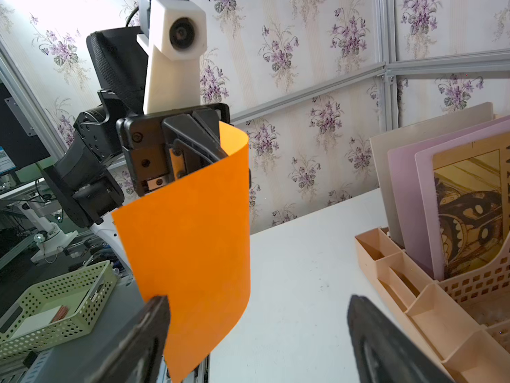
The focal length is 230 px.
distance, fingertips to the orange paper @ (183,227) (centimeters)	4.5
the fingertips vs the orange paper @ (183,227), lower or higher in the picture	lower
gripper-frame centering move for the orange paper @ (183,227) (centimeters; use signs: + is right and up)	[-3.3, 2.3]
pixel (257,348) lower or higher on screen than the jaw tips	lower
